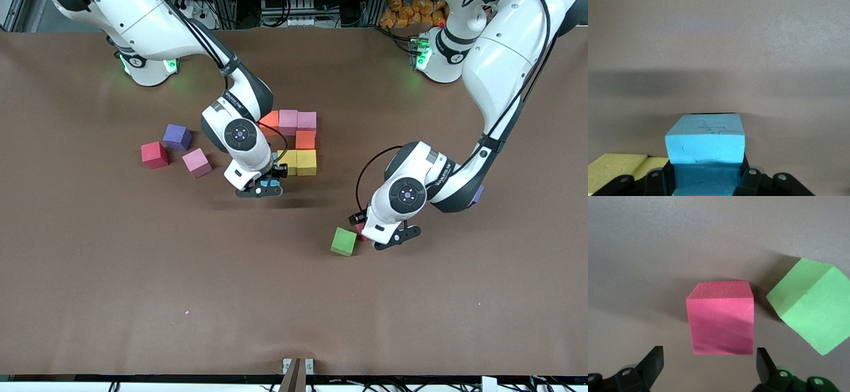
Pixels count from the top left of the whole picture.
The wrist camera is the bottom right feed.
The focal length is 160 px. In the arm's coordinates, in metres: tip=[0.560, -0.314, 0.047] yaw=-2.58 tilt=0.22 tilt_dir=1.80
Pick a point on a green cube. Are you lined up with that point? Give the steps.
Green cube: pixel (811, 304)
Going straight down, the gripper lands at: (715, 329)
Error right in the image ≈ 0.089 m
Error up in the image ≈ 0.060 m
Image right, in the arm's axes = (cos(yaw), sin(yaw)) = (cos(-2.58), sin(-2.58)) = (-0.846, -0.533)
Image up, in the arm's axes = (-sin(yaw), cos(yaw)) = (0.533, -0.846)
Move = error right × image right + error up × image up = 0.089 × (-0.846, -0.533) + 0.060 × (0.533, -0.846) = (-0.043, -0.098) m
New position = tip + move = (0.560, -0.314) + (-0.043, -0.098) = (0.517, -0.412) m
Length of the move = √((-0.043)² + (-0.098)²) = 0.107 m
Lined up (within 0.02 m)? 0.107 ≥ 0.02, so no
